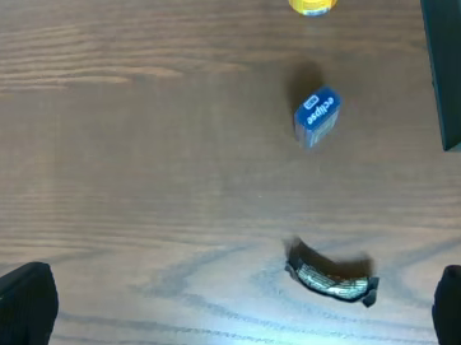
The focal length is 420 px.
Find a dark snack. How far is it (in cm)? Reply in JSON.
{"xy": [341, 280], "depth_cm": 35.3}
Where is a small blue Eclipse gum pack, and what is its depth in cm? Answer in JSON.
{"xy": [316, 115], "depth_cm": 33.8}
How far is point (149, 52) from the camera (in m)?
0.46
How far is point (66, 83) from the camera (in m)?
0.47
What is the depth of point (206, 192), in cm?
41.6
